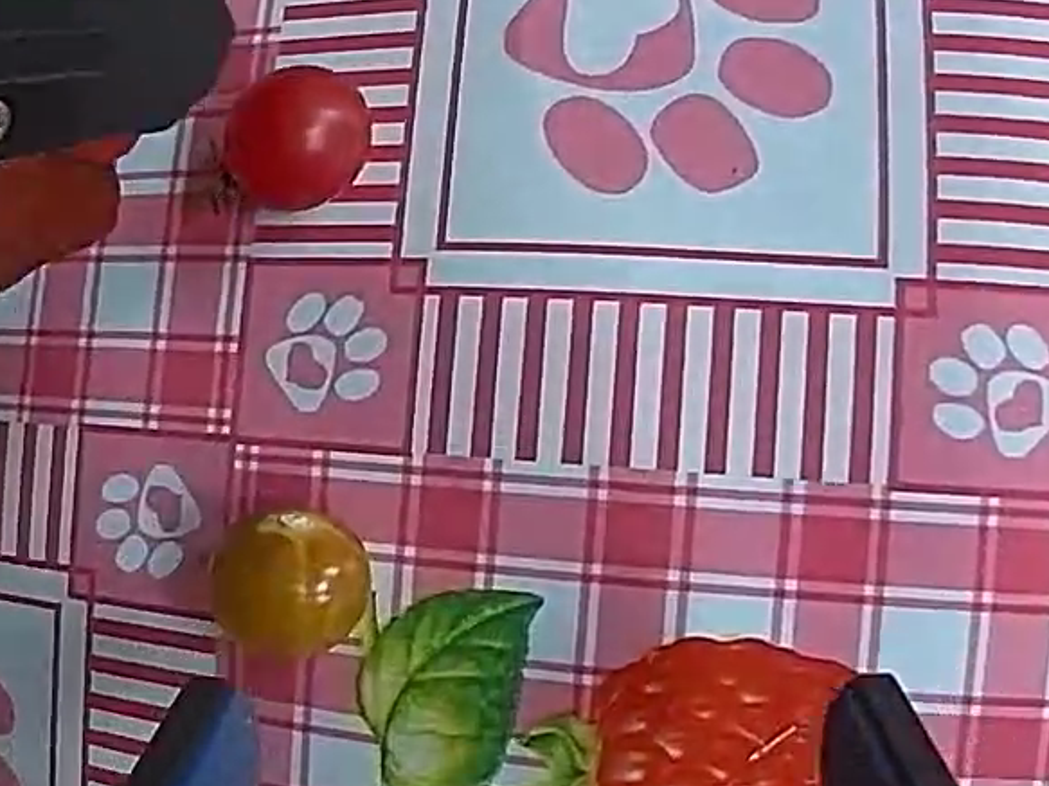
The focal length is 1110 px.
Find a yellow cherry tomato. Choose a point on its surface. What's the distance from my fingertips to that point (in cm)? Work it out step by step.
Where the fingertips would meet: pixel (544, 724), depth ≈ 12.9 cm
Yellow cherry tomato: pixel (290, 581), depth ≈ 14.3 cm
Forward = object depth - fingertip depth = 14.3 - 12.9 = 1.4 cm
Right of the fingertips ≈ -3.3 cm
Down from the fingertips ≈ -1.5 cm
Total distance = √(forward² + right² + down²) = √(1.4² + (-3.3)² + (-1.5)²) = 3.9 cm
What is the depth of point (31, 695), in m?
0.173
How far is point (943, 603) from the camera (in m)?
0.142
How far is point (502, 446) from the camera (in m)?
0.157
